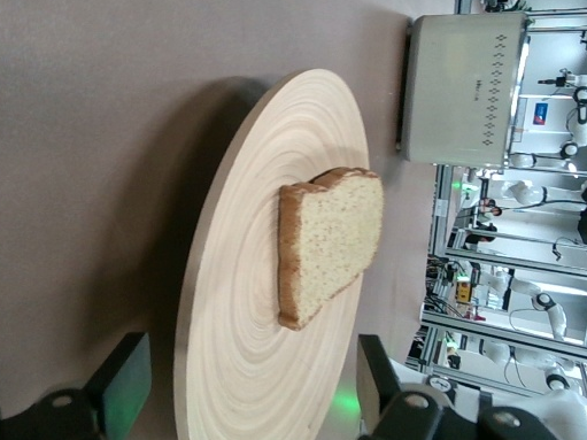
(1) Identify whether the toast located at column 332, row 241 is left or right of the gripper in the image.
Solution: My answer: right.
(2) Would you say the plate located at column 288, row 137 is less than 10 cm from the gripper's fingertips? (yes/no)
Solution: No
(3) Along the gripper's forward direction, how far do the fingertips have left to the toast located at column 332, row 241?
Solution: 20.6 cm more.
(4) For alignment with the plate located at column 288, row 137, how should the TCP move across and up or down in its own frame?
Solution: The gripper should go 1.6 cm to the right and 9.2 cm up.
